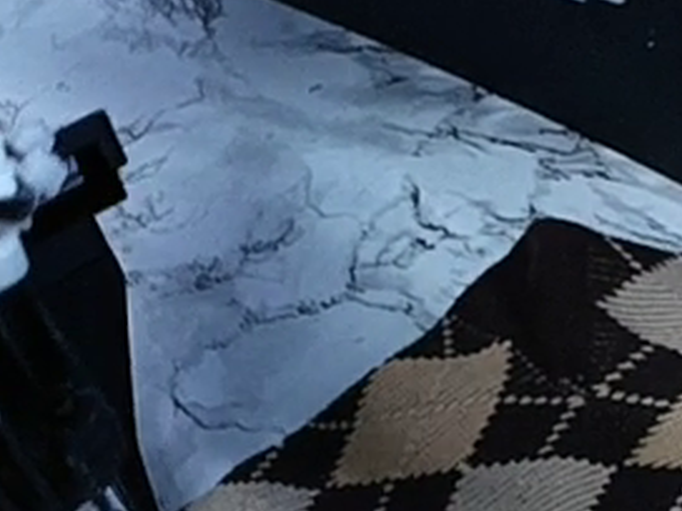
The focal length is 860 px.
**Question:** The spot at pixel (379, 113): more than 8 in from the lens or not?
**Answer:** Yes.

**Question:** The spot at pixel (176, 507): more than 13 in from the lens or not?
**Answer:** No.

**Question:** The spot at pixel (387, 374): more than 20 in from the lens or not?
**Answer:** No.

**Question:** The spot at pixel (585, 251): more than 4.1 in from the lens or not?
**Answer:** Yes.

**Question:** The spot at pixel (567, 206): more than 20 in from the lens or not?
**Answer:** No.

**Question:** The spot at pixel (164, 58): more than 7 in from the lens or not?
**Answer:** Yes.

